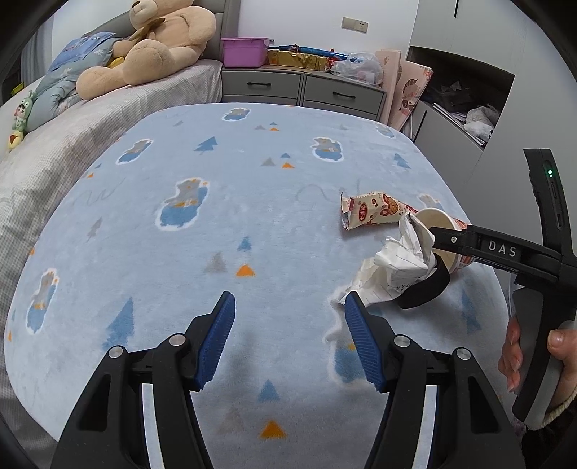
> Depth of the point at (372,92) from the viewer (cm)? Number only.
96.3
> Quick check: how far is the point at (349,362) from the point at (250,62) (cm)? Number only.
131.9
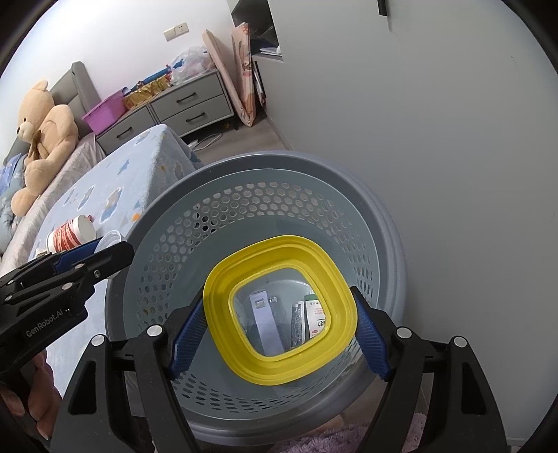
> Depth of the point at (130,223) from the viewer (cm)? Number only.
24.7
> Quick check: how far is the point at (130,223) from the point at (162,202) (cm)? Number only.
8.3
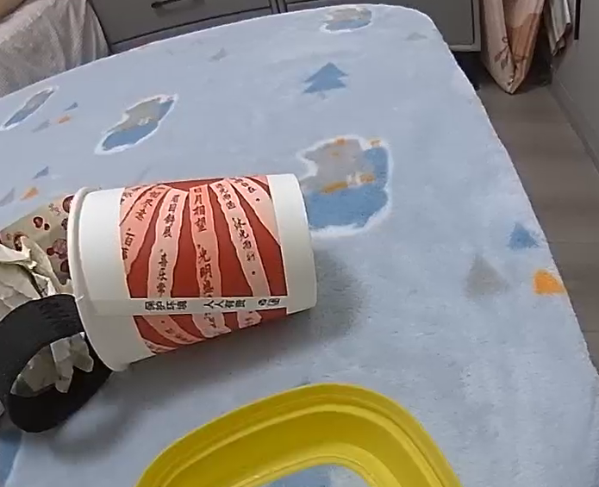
> Depth of the point at (164,364) from the viewer (cm)? Number only.
20.5
> Quick check: how far is the point at (210,74) from the point at (309,382) (cm)? Number only.
33.9
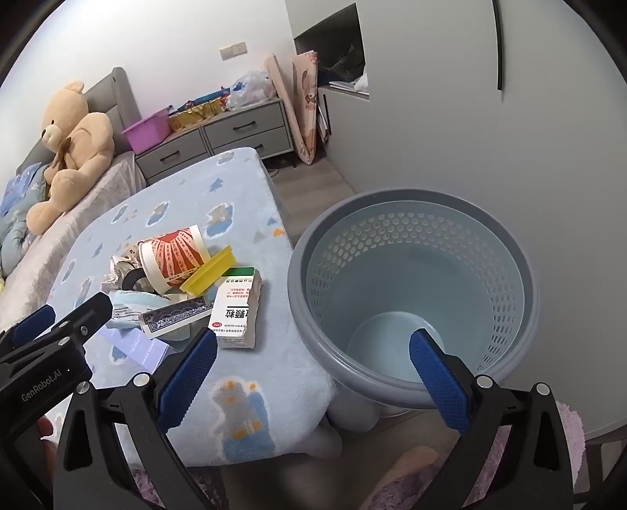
> Depth of the point at (169,80) from the viewer (cm)? Number only.
103.3
> Quick check: how far is the point at (372,229) from the point at (375,129) (cm)? Number only.
55.3
